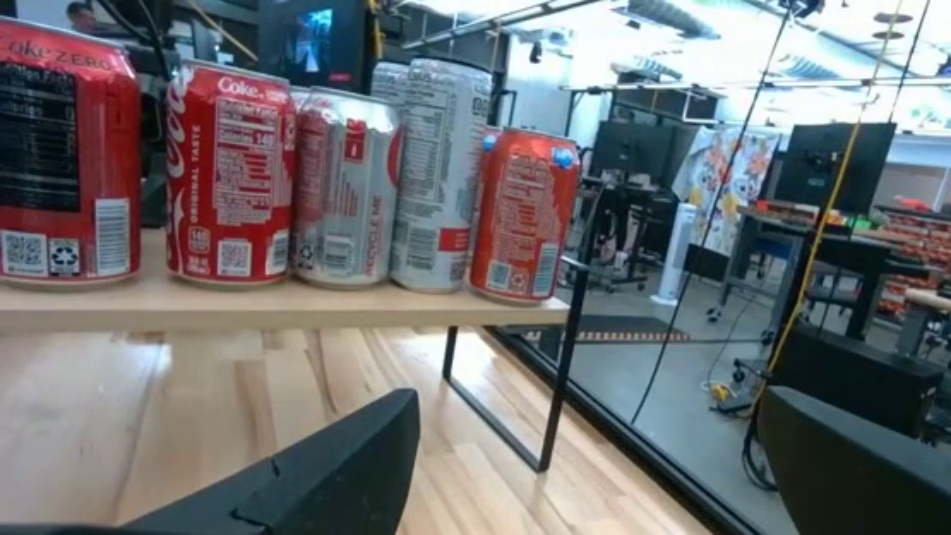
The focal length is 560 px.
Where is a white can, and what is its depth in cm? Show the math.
Position in the image: (448, 102)
Edges: (424, 290), (451, 60)
Span in pixels = √((451 - 424)² + (290 - 60)²) = 232 px
Real span ≈ 15.2 cm
Distance = focal length × real span / span in pixels = 560 × 15.2 / 232 = 36.7 cm
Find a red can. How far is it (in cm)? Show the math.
Position in the image: (230, 103)
Edges: (231, 67), (231, 285)
Span in pixels = 285 - 67 = 218 px
Real span ≈ 12.1 cm
Distance = focal length × real span / span in pixels = 560 × 12.1 / 218 = 31.1 cm
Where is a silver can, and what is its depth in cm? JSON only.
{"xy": [386, 76], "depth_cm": 39.0}
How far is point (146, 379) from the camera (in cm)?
49.1
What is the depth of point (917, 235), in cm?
346.5
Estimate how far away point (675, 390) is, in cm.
291.2
